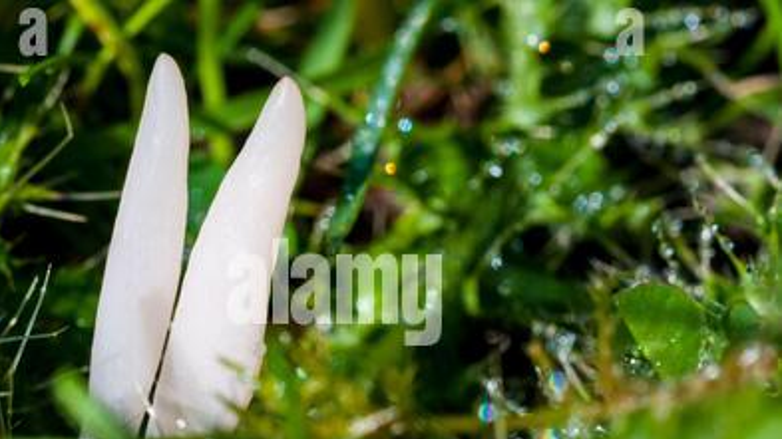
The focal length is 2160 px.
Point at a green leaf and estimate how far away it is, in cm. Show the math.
Pixel: (665, 326)
Edge pixels: (635, 287), (695, 368)
Size in the image = sqrt((695 - 635)^2 + (368 - 287)^2) = 101 px
True size ≈ 1.2 cm
Distance from the camera = focal length * true size / size in the image = 2160 * 1.2 / 101 = 25.7 cm
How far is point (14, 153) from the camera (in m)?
0.290
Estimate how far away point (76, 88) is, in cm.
32.3
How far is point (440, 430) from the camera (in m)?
0.257
